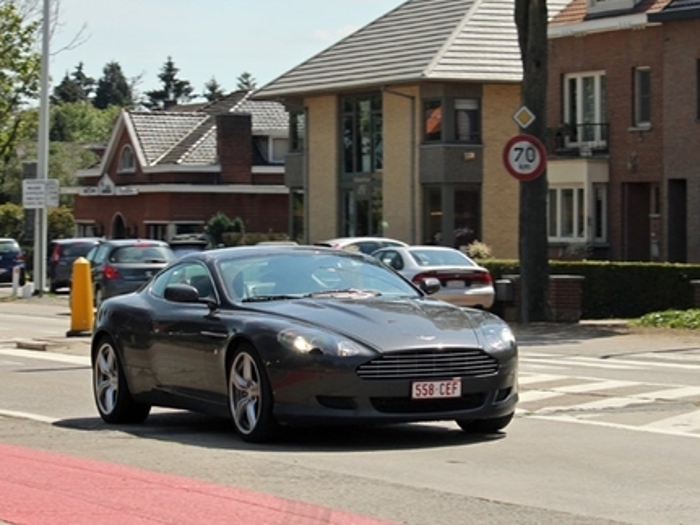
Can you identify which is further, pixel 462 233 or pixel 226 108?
pixel 226 108

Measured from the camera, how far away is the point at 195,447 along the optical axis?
12.1m

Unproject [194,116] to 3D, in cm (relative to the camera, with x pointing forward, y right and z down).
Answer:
(7800, -738, -692)

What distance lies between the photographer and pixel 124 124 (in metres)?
76.0

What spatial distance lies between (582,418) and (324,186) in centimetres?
4351

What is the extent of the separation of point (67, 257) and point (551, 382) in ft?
112

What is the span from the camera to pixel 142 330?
13710 millimetres

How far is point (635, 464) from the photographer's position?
10.9 meters

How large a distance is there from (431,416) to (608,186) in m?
34.8

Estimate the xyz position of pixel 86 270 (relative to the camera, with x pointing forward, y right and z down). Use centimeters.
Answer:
(2519, -403, 12)

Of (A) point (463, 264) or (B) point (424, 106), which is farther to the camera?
(B) point (424, 106)

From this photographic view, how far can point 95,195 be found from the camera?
7575 cm

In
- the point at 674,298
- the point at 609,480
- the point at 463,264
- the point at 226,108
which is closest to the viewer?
the point at 609,480

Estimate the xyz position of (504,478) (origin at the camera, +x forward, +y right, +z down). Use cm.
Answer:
(1033, 97, 135)

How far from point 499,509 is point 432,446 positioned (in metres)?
2.83

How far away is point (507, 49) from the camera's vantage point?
52590 mm

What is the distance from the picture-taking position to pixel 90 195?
2997 inches

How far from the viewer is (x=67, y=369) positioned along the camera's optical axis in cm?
1964

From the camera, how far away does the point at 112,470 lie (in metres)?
10.7

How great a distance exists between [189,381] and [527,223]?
1783 cm

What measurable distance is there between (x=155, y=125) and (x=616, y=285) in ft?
147

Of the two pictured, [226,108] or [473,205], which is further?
[226,108]

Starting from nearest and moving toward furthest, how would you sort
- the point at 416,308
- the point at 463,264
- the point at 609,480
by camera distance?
1. the point at 609,480
2. the point at 416,308
3. the point at 463,264
